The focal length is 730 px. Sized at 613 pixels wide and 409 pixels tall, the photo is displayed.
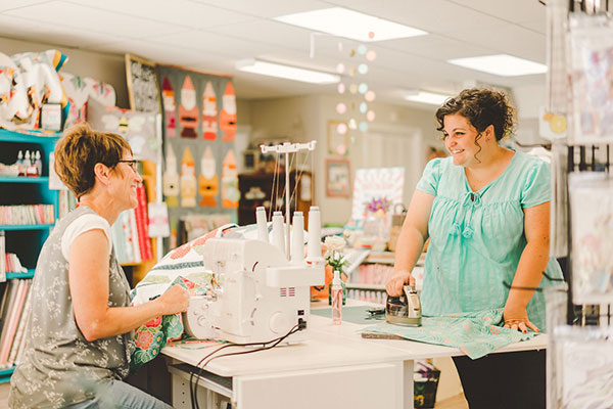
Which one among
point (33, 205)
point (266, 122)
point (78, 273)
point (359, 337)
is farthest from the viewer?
point (266, 122)

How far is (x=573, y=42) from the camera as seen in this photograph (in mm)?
1356

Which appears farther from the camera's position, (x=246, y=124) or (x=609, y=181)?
(x=246, y=124)

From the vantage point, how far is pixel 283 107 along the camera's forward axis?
9039 millimetres

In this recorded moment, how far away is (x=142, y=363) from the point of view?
2.26 m

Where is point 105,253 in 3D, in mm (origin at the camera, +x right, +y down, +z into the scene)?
(-550, 133, 2006)

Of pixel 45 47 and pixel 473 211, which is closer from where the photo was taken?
pixel 473 211

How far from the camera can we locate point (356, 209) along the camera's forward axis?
6180mm

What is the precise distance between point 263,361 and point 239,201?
6.67 meters

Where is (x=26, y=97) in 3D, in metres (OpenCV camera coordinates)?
(-1.86, -0.71, 4.84)

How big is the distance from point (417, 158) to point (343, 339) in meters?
8.13

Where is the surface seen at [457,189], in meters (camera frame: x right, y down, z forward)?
(0.53, -0.05, 2.58)

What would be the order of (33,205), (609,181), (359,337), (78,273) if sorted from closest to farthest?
(609,181) < (78,273) < (359,337) < (33,205)

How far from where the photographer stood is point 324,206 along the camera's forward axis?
8969mm

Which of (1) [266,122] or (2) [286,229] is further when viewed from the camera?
(1) [266,122]

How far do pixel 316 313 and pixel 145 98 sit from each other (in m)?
3.92

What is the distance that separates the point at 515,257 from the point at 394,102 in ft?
24.2

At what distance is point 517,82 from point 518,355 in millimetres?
6410

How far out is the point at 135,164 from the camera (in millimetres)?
2318

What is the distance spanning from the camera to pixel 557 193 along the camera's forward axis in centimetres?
141

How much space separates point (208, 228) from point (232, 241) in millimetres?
4768

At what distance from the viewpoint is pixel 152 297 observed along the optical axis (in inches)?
102

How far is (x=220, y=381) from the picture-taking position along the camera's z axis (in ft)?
7.15
